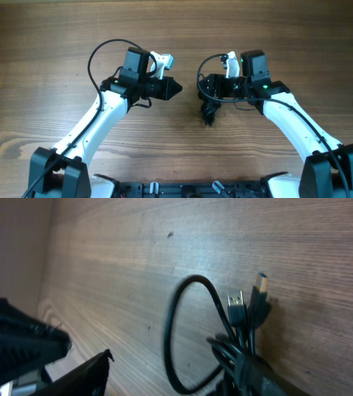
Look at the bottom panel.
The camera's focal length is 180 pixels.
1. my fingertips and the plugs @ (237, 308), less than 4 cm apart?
No.
